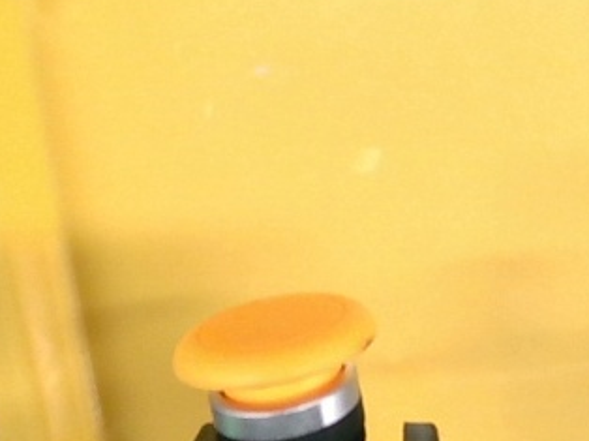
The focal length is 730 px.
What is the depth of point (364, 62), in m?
0.243
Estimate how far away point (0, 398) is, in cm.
22.7
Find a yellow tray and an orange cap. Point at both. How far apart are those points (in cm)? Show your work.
Yellow tray: at (464, 83), depth ~ 24.8 cm
Orange cap: at (276, 351), depth ~ 13.2 cm
Gap in the image plane ~ 8.8 cm
Depth gap = 24.8 - 13.2 = 11.6 cm
Total distance = sqrt(gap in the image plane**2 + depth gap**2) = sqrt(8.8**2 + 11.6**2) = 14.6 cm
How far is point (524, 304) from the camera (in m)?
0.269
